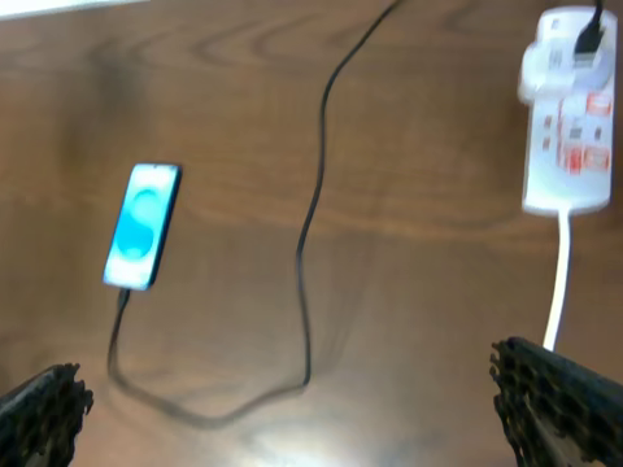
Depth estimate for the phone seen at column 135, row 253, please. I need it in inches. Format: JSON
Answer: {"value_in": 20.7}
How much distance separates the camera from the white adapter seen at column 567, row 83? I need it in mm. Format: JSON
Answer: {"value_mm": 365}
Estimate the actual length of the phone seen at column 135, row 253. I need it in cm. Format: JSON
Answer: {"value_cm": 16.2}
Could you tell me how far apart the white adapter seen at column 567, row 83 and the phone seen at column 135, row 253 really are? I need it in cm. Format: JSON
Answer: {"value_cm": 48.3}
